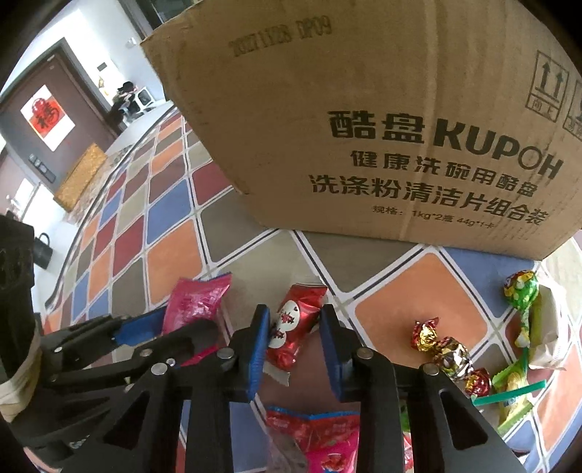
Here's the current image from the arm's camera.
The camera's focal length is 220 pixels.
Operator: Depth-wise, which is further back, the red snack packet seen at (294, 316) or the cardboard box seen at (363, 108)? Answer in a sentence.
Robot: When the red snack packet seen at (294, 316) and the cardboard box seen at (363, 108) are compared by camera distance, the farther is the red snack packet.
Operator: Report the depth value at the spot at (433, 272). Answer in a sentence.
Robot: Relative to the camera, the spot at (433, 272) sits at a depth of 4.8 inches.
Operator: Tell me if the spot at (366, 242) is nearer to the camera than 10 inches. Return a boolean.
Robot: True
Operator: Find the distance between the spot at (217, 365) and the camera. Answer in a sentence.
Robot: In camera coordinates, the spot at (217, 365) has a depth of 2.7 inches.
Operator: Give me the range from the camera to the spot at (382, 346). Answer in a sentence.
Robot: From where the picture was taken, the spot at (382, 346) is about 4.4 inches away.
